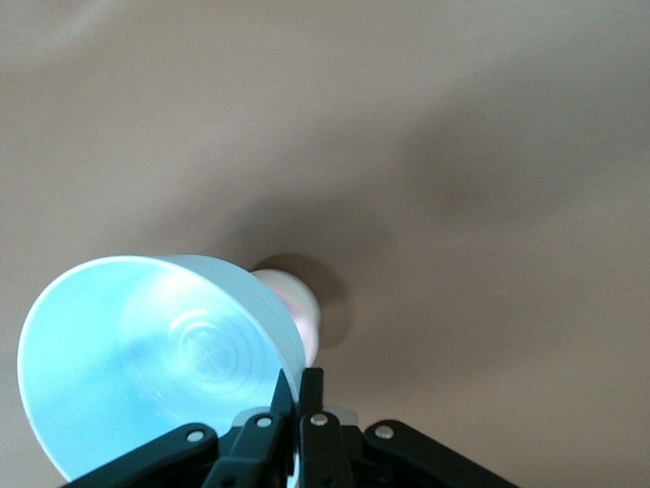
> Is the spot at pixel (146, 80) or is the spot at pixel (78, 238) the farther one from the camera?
The spot at pixel (78, 238)
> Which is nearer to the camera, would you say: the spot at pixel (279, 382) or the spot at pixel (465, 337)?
The spot at pixel (279, 382)
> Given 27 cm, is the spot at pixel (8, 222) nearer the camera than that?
No
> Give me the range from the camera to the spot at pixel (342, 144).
34.1 cm
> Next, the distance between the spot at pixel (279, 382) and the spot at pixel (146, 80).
34.0 cm
